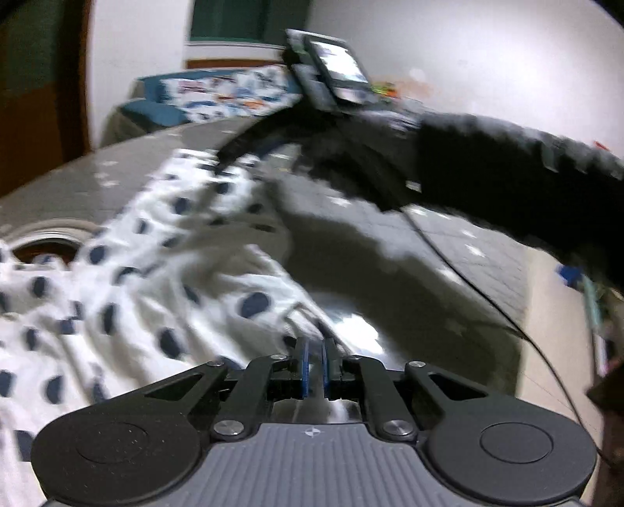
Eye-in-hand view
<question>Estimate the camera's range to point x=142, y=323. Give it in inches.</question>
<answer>The depth is 6.0 in.</answer>
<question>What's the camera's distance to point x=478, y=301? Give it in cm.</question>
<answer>It's about 23.0 cm away.</answer>
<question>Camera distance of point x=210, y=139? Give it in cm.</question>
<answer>Maybe 44.8 cm.</answer>
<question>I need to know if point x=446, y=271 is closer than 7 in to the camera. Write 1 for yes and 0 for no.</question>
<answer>0</answer>
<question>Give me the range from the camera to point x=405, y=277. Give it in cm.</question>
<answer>Approximately 23.8 cm.</answer>
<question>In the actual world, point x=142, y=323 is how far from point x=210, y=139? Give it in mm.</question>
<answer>Close to 407 mm.</answer>
